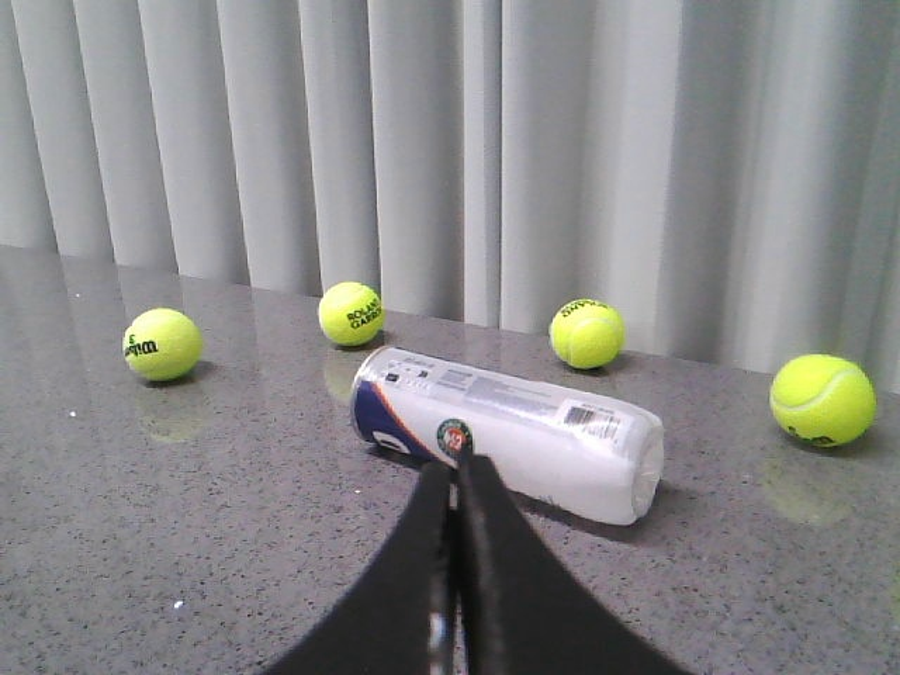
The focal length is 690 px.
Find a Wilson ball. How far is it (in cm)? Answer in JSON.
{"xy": [161, 343], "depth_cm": 62.2}
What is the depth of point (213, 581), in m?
0.39
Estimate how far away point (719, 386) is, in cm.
61.9
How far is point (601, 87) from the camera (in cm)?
66.7
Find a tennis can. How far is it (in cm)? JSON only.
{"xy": [580, 450], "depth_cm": 40.3}
